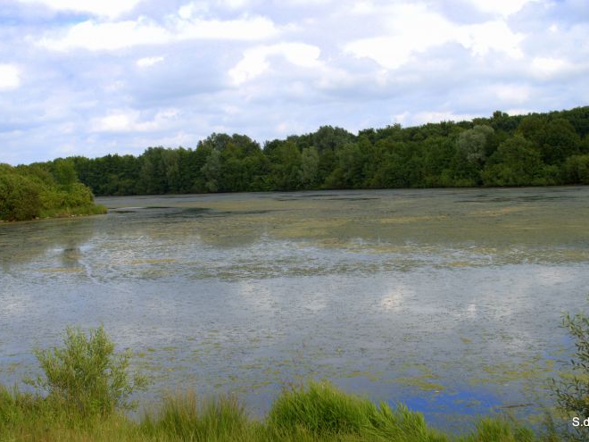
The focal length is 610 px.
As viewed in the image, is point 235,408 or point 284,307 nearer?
point 235,408

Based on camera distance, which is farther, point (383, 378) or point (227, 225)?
point (227, 225)

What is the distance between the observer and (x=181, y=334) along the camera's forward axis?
865 cm

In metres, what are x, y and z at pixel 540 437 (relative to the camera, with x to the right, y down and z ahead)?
(1.87, 1.64, 4.69)

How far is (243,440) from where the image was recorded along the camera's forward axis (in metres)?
4.58

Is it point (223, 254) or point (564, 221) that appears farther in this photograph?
point (564, 221)

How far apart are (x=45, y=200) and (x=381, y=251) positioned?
96.3ft

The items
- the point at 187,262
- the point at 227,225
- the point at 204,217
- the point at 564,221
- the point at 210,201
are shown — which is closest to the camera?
the point at 187,262

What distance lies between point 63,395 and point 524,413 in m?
4.13

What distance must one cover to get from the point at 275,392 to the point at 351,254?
10.3 meters

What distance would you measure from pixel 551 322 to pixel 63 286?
966 centimetres

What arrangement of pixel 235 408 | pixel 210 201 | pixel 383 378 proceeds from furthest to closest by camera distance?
pixel 210 201
pixel 383 378
pixel 235 408

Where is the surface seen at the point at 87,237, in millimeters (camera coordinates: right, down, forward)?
(-8303, 646, 24417)

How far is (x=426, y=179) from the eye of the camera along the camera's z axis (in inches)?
3079

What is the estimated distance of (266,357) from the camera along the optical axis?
24.3ft

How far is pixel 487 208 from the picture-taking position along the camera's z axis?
31.8 meters

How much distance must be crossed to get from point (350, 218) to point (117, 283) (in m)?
17.3

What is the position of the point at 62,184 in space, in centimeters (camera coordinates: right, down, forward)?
(-1780, -281, 4665)

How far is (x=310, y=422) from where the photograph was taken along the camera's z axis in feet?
16.4

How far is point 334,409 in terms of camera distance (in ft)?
17.0

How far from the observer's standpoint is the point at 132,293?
1193cm

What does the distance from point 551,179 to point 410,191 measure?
14243 mm

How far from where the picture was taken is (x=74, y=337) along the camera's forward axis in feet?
19.1
